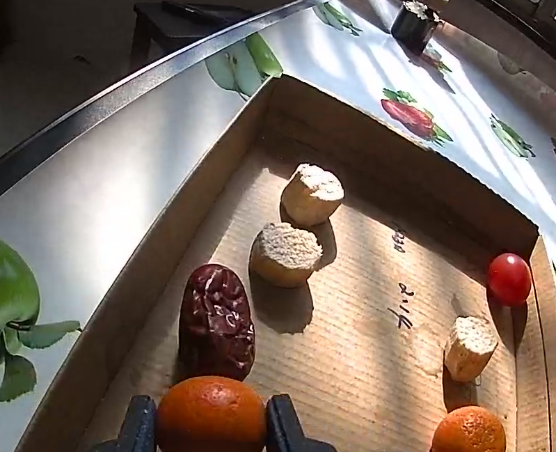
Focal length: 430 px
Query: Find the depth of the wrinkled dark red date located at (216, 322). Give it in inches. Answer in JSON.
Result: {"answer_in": 5.2}
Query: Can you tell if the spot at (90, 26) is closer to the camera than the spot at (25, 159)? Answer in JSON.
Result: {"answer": false}
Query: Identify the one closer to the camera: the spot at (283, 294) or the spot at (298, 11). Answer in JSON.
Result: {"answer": "spot at (283, 294)"}
